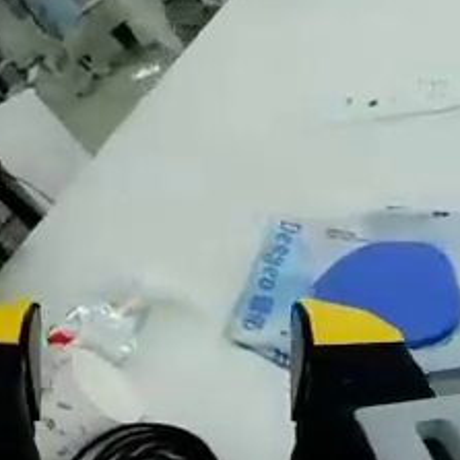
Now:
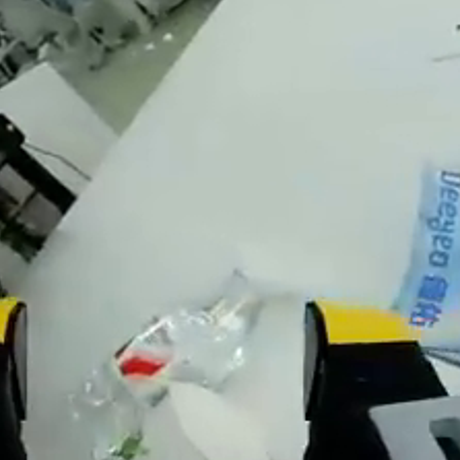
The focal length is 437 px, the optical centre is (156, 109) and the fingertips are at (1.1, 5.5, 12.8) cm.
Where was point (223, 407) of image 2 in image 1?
[117, 376]
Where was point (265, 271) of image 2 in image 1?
[153, 283]
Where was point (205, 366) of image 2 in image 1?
[104, 343]
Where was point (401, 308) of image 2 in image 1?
[237, 315]
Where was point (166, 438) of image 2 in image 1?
[67, 386]
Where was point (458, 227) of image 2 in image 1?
[286, 263]
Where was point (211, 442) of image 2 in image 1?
[100, 393]
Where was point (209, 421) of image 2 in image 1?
[102, 381]
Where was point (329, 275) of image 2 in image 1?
[191, 288]
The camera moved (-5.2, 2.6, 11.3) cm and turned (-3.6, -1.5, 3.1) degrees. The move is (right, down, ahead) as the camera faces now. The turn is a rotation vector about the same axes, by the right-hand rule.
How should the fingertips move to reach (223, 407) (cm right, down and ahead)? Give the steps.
In image 1: (117, 376)
Lens distortion: too large to triangulate
Estimated depth ≈ 20.0 cm
Right of the camera ≈ 3.7 cm
Down from the camera ≈ 16.6 cm
From the fingertips = (right, down, depth) − fingertips = (3.7, 16.6, 20.0) − (1.1, 5.5, 12.8) = (2.6, 11.1, 7.2) cm
Is that point where the fingertips would close? no
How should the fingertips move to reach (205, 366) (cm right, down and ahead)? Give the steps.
In image 1: (104, 343)
Lens distortion: too large to triangulate
Estimated depth ≈ 22.0 cm
Right of the camera ≈ 2.8 cm
Down from the camera ≈ 14.8 cm
From the fingertips = (right, down, depth) − fingertips = (2.8, 14.8, 22.0) − (1.1, 5.5, 12.8) = (1.7, 9.3, 9.2) cm
Is that point where the fingertips would close? no
